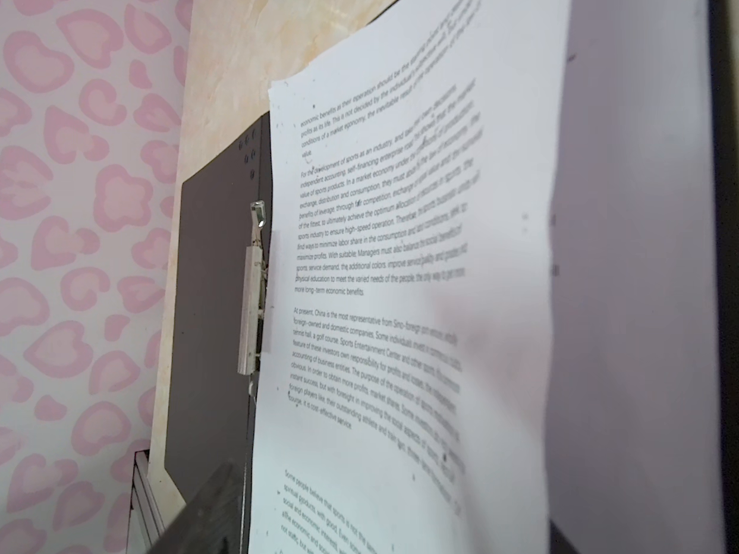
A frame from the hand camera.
Input: What is the two-direction offset between the gripper axis and the sheet at (401, 509) in centimeters?
Output: Along its own axes, the gripper should go toward the sheet at (401, 509) by 2 centimetres right and 6 centimetres down.
Input: The sheet at (401, 509) is how far from the camera in centimeters?
Output: The distance between the lens and the sheet at (401, 509) is 15 centimetres.
